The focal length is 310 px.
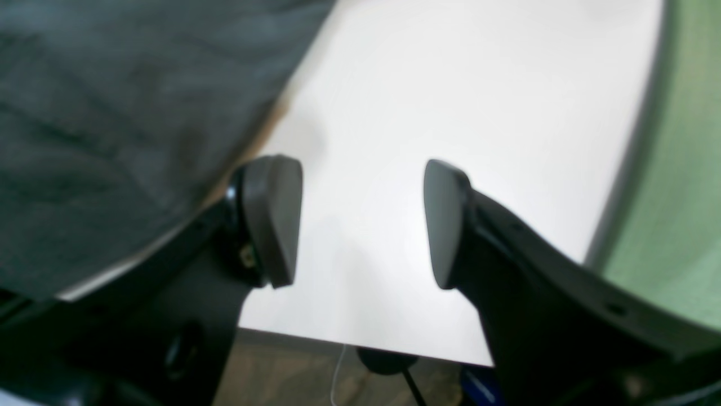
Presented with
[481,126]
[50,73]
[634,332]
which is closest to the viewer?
[634,332]

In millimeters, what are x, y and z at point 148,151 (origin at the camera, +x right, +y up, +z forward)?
(-97, 24, 140)

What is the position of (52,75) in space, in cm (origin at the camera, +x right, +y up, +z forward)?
(-13.0, 5.4, 12.7)

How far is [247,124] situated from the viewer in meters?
0.146

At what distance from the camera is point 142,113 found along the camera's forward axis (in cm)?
13.6

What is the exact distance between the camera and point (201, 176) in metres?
0.147

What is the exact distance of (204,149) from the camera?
0.473 feet

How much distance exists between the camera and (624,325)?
4.9 centimetres

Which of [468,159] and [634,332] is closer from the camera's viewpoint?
[634,332]

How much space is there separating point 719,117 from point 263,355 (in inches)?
40.46

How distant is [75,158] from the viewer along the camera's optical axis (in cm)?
13.4

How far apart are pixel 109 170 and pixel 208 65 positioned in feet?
0.213

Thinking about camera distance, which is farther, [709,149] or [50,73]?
[709,149]

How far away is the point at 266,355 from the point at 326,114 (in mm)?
950

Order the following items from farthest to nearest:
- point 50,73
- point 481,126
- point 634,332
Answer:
point 481,126 → point 50,73 → point 634,332

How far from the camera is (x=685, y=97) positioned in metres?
0.200

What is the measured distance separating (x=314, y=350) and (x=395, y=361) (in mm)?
247

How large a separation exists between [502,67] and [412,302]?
0.144 metres

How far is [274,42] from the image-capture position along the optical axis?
140 millimetres

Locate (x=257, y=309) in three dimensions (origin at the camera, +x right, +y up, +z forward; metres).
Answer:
(-0.056, -0.057, 0.165)

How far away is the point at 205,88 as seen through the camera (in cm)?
14.0

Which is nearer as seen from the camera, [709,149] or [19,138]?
[19,138]

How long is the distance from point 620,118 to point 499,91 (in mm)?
89
